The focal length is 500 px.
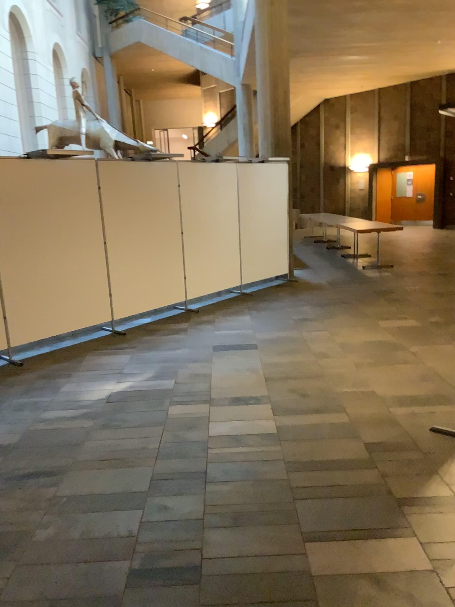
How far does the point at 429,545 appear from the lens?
2.18 metres

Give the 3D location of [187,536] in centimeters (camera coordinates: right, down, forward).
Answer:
(-18, 109, 231)

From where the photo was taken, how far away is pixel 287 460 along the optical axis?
2.91 meters

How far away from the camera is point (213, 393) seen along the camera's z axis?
3949 millimetres

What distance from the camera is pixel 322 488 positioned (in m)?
2.62

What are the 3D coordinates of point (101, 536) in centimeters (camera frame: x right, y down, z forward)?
(-58, 111, 233)

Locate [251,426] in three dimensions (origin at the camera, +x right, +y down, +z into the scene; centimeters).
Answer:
(16, 86, 335)

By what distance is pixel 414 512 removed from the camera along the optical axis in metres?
2.40

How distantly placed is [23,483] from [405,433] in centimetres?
228

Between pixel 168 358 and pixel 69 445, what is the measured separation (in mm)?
1746

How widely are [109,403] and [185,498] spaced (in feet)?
4.64

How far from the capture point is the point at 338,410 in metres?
3.53

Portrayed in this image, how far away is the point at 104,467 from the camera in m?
2.93

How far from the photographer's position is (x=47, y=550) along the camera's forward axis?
2262mm

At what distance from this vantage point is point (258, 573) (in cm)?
206
